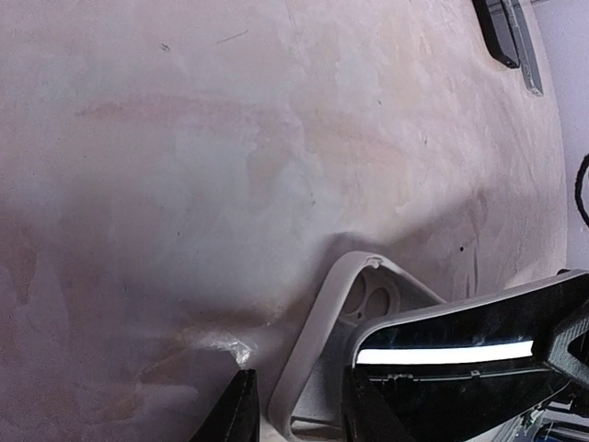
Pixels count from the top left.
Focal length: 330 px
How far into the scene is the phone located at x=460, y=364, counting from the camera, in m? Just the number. 0.105
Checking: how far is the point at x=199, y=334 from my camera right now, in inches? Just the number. 3.4
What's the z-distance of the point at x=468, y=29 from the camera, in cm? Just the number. 19.9
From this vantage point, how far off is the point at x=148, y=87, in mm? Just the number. 78
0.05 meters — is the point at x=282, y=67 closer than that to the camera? No.
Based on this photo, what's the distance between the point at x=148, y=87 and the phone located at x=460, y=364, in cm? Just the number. 14.1
